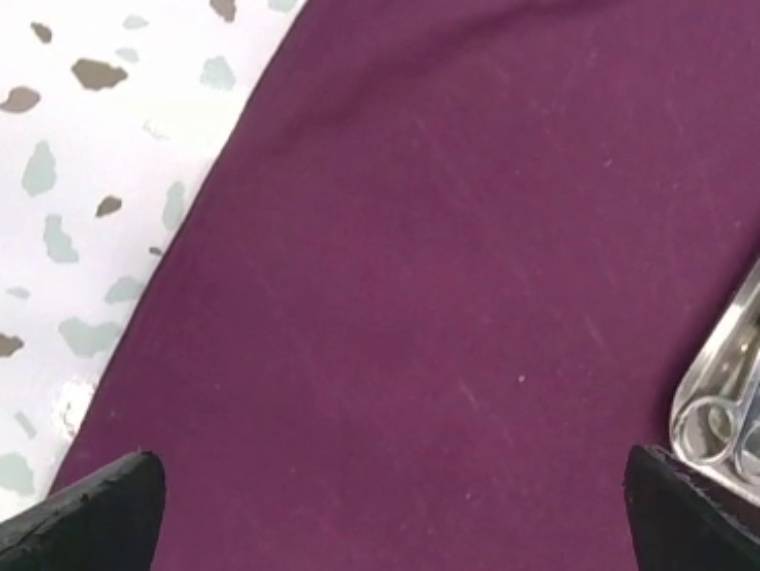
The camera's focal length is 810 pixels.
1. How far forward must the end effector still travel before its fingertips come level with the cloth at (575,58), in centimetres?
~19.8 cm
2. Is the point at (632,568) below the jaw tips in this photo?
Yes
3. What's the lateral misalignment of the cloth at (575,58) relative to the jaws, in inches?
Right 2.4 in
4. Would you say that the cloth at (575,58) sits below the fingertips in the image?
No
